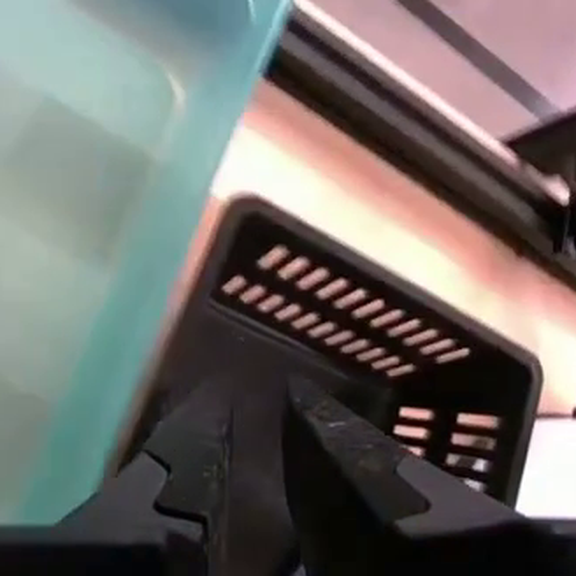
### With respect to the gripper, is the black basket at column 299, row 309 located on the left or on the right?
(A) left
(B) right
B

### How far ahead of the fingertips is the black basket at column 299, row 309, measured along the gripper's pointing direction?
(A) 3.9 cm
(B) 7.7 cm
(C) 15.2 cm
B

